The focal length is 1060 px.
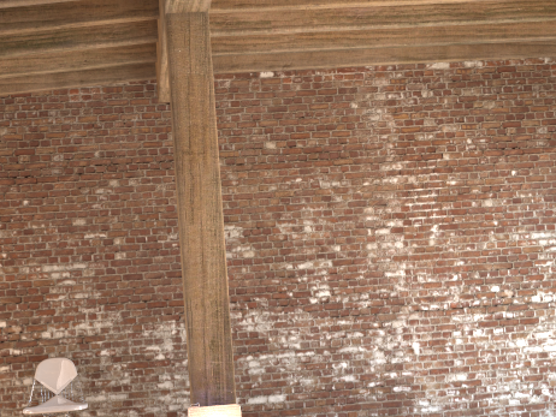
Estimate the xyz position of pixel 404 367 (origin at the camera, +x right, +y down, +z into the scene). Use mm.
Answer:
(1174, 1463, 9727)

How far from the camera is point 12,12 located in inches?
310

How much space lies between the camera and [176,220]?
964 cm

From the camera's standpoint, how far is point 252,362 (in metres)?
9.54

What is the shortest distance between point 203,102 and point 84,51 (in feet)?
7.74

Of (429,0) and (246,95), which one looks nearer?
(429,0)

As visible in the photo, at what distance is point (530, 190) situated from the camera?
10116 mm

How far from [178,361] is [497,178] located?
3.43m

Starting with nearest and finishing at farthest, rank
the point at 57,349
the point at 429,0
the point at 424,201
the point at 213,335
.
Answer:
1. the point at 213,335
2. the point at 429,0
3. the point at 57,349
4. the point at 424,201

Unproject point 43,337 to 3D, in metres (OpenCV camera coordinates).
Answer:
(-2.08, 1.15, 9.34)

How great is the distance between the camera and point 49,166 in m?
9.55

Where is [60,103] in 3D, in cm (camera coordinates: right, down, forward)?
(-197, -94, 965)

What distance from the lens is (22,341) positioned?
9.31m

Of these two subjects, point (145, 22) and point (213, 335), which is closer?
point (213, 335)

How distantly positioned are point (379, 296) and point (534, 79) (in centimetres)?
255

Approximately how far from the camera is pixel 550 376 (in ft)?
32.4

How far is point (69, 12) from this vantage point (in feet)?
26.0

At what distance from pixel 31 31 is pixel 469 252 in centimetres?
441

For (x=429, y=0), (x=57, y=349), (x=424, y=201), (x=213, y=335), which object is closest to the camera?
(x=213, y=335)

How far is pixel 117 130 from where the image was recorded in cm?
968

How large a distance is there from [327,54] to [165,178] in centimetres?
189

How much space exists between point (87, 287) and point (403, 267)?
2904 mm
